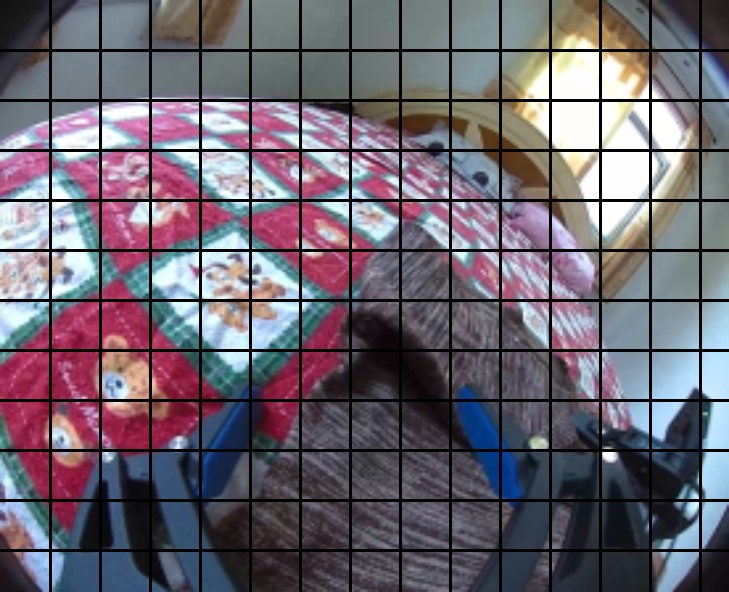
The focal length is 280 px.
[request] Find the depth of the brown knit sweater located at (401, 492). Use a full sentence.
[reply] From the lens, the brown knit sweater located at (401, 492) is about 108 mm away.
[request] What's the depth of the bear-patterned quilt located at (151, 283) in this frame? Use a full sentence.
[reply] The distance between the lens and the bear-patterned quilt located at (151, 283) is 113 mm.
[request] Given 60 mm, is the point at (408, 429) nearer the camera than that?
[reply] no
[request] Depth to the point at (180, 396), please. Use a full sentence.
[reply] The camera's distance to the point at (180, 396) comes out to 92 mm.
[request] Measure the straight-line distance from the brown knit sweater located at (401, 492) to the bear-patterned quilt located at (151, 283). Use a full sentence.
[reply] The straight-line distance between the brown knit sweater located at (401, 492) and the bear-patterned quilt located at (151, 283) is 158 mm.
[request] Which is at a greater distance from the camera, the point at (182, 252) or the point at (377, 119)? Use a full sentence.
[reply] Between the point at (182, 252) and the point at (377, 119), the more distant from the lens is the point at (377, 119).
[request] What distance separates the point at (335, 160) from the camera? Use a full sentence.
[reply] From the lens, the point at (335, 160) is about 367 mm away.
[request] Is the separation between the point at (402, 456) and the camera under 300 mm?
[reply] yes
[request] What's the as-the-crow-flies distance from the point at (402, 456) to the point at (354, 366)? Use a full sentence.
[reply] The point at (402, 456) and the point at (354, 366) sit about 51 mm from each other.
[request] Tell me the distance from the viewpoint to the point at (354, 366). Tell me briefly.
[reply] The point at (354, 366) sits 135 mm from the camera.
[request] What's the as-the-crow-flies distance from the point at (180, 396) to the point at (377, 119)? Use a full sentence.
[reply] Between the point at (180, 396) and the point at (377, 119), the distance is 1839 mm.
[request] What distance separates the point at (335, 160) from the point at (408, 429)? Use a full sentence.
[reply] The 3D distance between the point at (335, 160) and the point at (408, 429) comes to 370 mm.
